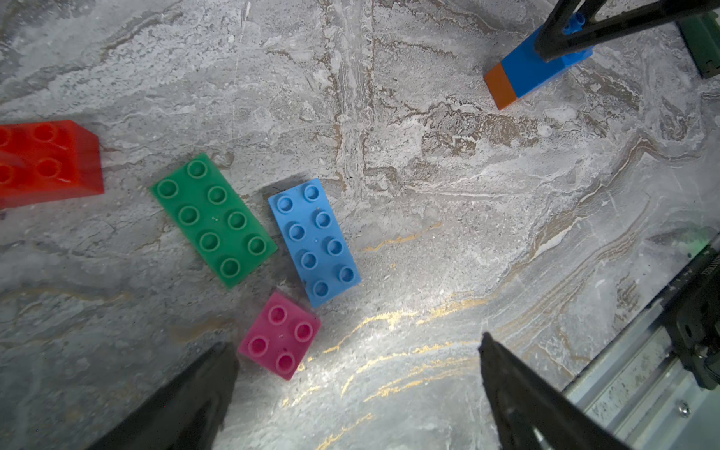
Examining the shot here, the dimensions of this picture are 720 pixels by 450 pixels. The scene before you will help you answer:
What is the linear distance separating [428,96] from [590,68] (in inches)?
7.68

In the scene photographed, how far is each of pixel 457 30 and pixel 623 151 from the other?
0.20m

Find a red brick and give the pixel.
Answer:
[43,161]

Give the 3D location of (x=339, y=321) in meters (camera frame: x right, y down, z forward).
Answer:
(-0.013, 0.057, 0.169)

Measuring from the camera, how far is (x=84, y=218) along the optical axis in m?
0.14

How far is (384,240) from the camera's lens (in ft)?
0.60

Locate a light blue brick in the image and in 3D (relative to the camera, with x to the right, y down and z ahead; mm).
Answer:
[314,241], at (-27, 9, 152)

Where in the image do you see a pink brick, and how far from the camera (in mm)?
(280, 336), 142 mm

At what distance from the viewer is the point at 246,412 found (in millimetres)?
151

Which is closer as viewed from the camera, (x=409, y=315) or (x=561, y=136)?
(x=409, y=315)

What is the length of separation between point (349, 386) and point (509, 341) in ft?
0.41

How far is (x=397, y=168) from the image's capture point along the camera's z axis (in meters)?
0.19

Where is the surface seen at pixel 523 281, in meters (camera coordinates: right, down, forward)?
(0.129, 0.042, 0.210)

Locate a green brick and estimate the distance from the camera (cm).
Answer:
(213,219), 13.6 cm

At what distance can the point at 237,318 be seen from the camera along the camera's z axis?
15.4 centimetres

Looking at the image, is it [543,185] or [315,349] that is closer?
[315,349]

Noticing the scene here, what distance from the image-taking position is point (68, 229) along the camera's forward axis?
13.5 cm

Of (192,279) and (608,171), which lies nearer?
(192,279)

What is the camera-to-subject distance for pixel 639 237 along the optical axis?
9.92 inches

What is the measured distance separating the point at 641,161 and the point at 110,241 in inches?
17.53

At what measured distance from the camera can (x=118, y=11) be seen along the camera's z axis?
0.15m
